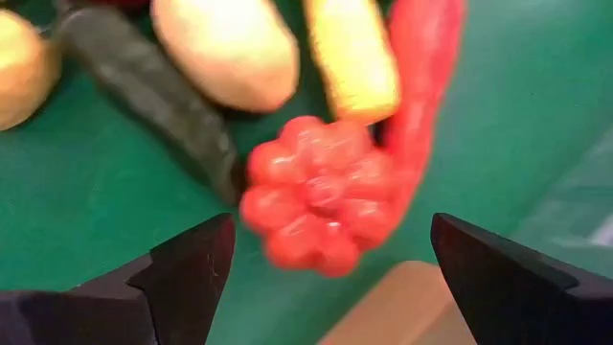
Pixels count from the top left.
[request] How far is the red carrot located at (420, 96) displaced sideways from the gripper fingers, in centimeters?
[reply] right: 5.3 centimeters
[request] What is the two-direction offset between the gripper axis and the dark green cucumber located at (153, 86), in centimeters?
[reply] left: 8.8 centimeters, then up: 4.4 centimeters
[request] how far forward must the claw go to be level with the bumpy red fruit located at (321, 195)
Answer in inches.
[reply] roughly 1.2 inches
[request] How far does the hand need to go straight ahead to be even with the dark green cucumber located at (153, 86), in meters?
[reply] roughly 0.063 meters
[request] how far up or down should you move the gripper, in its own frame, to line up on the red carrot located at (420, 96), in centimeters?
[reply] up: 3.8 centimeters
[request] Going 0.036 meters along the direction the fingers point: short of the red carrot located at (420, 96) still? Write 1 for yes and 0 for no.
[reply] 1
